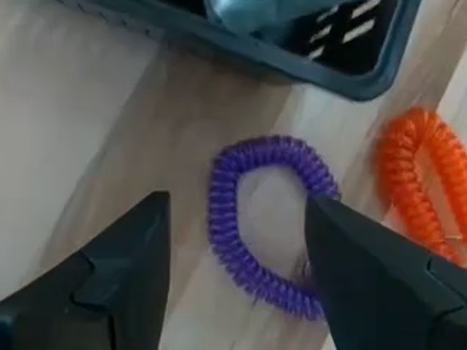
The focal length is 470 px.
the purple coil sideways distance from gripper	0.012 meters right.
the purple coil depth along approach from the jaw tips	0.035 meters.
